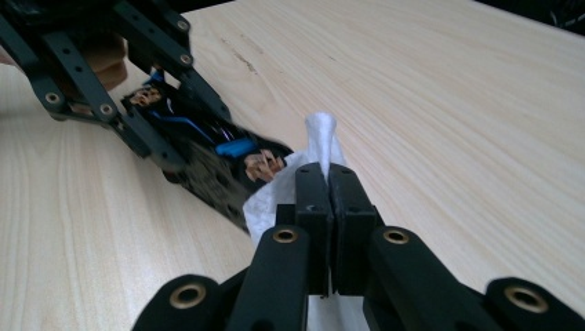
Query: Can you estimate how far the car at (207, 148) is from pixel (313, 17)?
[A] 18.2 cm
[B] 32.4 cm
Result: [B] 32.4 cm
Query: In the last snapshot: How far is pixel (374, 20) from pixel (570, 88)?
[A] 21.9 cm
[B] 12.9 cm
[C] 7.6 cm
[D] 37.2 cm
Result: [A] 21.9 cm
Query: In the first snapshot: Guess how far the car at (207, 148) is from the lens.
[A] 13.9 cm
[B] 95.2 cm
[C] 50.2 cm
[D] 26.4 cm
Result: [A] 13.9 cm
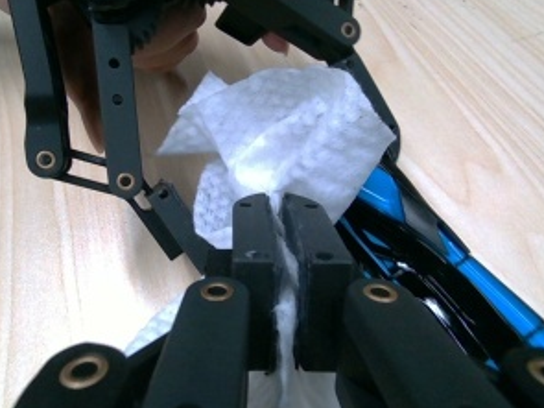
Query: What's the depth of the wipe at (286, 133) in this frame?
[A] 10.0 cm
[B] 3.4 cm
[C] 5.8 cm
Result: [A] 10.0 cm
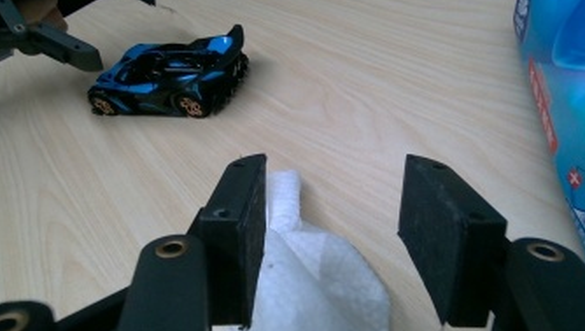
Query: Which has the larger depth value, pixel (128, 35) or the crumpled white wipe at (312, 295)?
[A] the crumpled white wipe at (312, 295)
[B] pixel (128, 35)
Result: [B] pixel (128, 35)
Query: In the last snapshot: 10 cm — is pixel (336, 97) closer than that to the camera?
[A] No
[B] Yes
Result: [A] No
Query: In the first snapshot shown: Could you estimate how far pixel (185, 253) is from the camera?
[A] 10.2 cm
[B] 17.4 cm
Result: [B] 17.4 cm
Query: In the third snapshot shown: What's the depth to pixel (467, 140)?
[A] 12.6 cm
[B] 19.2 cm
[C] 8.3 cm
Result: [B] 19.2 cm
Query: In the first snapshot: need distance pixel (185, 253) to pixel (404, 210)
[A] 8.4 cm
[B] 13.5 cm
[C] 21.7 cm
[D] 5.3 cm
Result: [B] 13.5 cm
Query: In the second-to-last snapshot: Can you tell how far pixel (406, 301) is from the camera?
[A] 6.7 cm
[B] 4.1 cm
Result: [A] 6.7 cm
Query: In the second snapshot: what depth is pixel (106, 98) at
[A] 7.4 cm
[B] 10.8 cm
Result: [B] 10.8 cm
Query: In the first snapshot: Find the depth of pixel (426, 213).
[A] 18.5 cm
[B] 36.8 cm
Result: [A] 18.5 cm
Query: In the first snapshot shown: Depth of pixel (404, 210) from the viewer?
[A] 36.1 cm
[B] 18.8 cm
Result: [B] 18.8 cm
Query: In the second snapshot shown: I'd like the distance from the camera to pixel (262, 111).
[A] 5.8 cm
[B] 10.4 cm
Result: [B] 10.4 cm
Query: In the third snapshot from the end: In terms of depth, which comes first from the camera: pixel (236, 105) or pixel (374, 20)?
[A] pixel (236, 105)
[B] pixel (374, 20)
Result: [A] pixel (236, 105)
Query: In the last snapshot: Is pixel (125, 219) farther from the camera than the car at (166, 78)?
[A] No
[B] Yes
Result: [A] No
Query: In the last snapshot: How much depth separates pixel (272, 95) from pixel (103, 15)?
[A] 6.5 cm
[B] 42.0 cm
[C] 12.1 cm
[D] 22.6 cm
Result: [D] 22.6 cm
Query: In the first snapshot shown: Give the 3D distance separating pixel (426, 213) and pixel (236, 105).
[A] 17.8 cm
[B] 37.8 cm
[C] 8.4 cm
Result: [A] 17.8 cm
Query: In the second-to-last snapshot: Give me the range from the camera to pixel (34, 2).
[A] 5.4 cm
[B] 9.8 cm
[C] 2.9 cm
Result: [B] 9.8 cm
